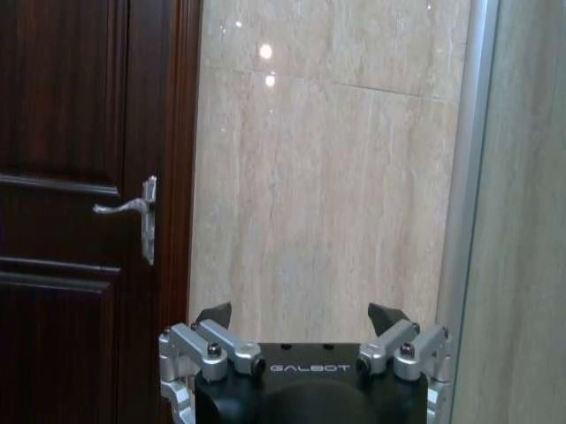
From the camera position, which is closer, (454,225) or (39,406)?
(454,225)

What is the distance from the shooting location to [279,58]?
1.811 ft

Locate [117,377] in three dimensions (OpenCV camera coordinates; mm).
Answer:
(-409, 293, 683)

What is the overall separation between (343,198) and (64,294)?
0.666 meters

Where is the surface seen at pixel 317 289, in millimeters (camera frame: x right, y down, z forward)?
(66, 112, 586)

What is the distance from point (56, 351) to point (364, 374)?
0.823 m

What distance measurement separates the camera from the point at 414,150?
576 millimetres

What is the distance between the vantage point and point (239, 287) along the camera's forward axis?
0.580 meters

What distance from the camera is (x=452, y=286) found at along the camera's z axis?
567mm

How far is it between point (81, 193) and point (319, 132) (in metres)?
0.549

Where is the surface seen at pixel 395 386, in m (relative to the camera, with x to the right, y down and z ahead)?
(0.049, 0.057, 0.126)

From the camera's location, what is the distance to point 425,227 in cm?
58.9

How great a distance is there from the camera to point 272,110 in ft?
1.832

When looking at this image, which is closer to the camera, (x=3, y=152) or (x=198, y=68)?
(x=198, y=68)

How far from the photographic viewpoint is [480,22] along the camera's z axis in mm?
542

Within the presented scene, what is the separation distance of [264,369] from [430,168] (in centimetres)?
55.8

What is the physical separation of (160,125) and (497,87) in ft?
2.287

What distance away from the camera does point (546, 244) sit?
0.582 m

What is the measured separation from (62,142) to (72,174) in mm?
57

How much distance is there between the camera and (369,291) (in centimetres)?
59.1

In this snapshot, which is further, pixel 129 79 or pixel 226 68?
pixel 129 79
